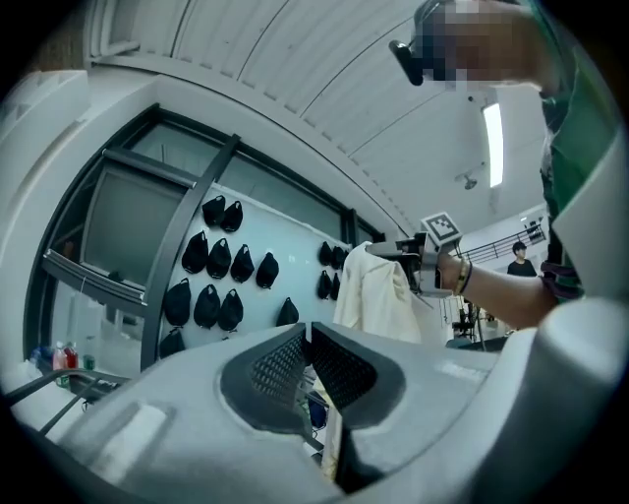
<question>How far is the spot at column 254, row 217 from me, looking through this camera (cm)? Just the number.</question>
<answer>116.4</answer>
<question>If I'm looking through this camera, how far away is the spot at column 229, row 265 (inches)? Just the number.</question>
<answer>35.7</answer>
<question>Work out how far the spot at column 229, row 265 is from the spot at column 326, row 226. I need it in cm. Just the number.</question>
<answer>126.1</answer>
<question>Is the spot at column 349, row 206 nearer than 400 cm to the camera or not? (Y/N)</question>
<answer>Y</answer>
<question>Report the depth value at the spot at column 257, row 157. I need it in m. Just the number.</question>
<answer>1.347</answer>
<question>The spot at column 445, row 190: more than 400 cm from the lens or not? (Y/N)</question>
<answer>N</answer>
